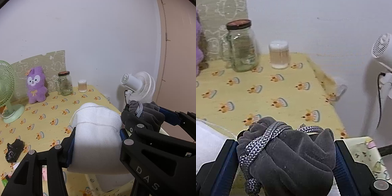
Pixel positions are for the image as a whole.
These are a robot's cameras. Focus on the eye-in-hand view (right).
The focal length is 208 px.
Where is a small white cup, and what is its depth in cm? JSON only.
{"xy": [278, 54], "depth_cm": 57.4}
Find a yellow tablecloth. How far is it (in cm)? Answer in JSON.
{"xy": [232, 97], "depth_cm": 47.7}
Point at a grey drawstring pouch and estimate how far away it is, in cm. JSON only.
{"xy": [296, 174], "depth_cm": 9.0}
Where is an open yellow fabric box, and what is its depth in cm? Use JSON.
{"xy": [367, 148], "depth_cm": 21.1}
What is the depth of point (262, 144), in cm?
10.2
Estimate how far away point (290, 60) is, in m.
0.641
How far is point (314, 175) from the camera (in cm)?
9.0
